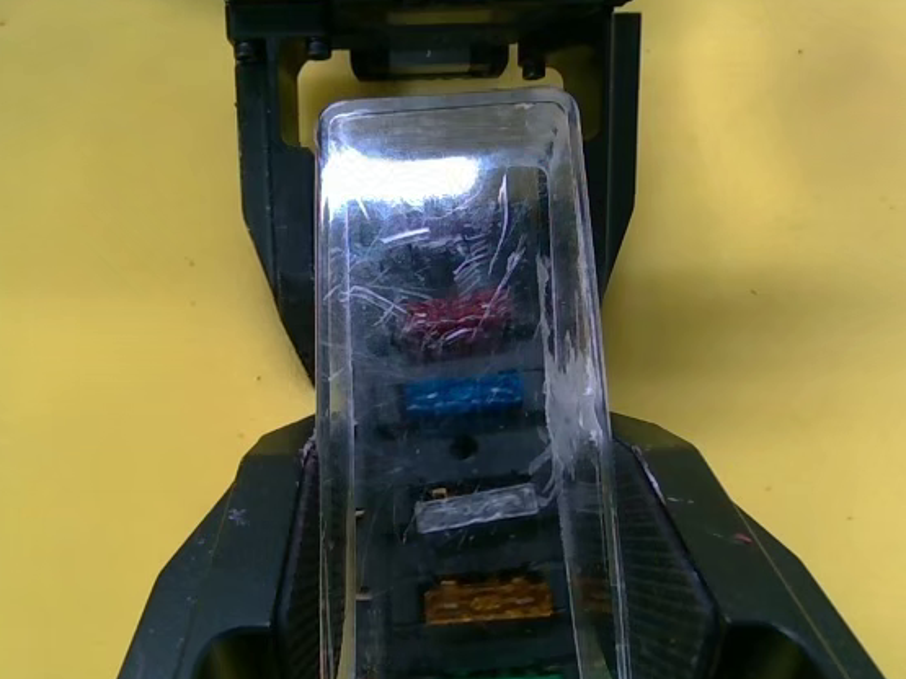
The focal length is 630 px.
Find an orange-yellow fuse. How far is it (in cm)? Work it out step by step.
Location: (518, 598)
Endpoints: (424, 603), (553, 597)
Span in the image = √((553 − 424)² + (603 − 597)²) = 129 px
Physical span ≈ 1.7 cm
Distance from the camera = focal length × physical span / span in the image = 630 × 1.7 / 129 = 8.3 cm
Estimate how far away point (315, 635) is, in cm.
7.3
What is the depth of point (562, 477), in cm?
8.7
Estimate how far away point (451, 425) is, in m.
0.090
